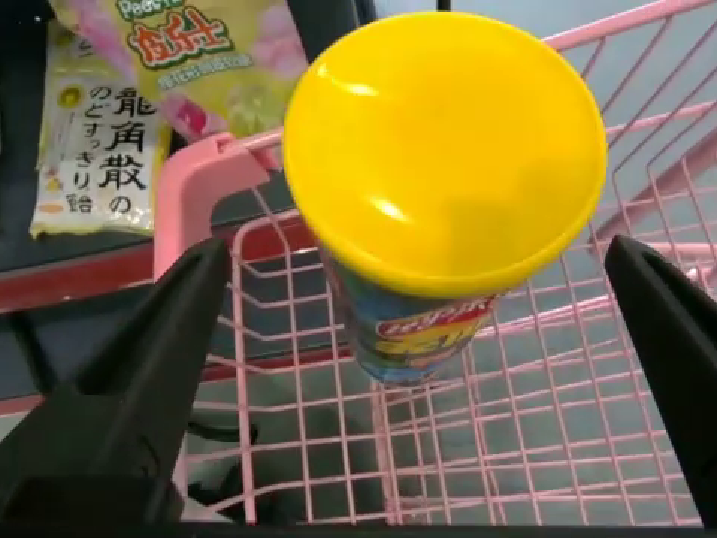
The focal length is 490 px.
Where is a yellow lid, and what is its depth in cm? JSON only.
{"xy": [444, 129], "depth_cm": 10.9}
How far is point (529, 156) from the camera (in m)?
0.107
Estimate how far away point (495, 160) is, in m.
0.107
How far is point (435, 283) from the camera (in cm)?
10.0
